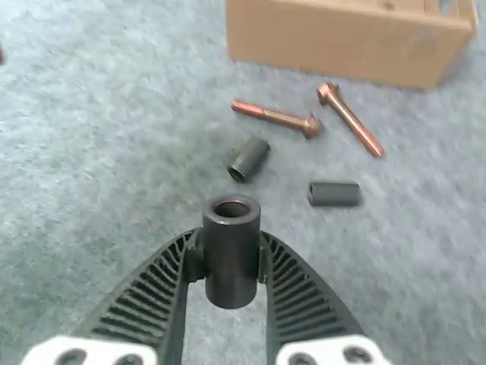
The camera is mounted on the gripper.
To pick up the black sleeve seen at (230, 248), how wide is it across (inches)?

The black sleeve seen at (230, 248): about 0.8 inches.

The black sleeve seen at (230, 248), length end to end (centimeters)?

Roughly 4.2 centimeters at its longest.

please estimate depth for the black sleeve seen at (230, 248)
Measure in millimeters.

It's roughly 111 millimeters from the lens.

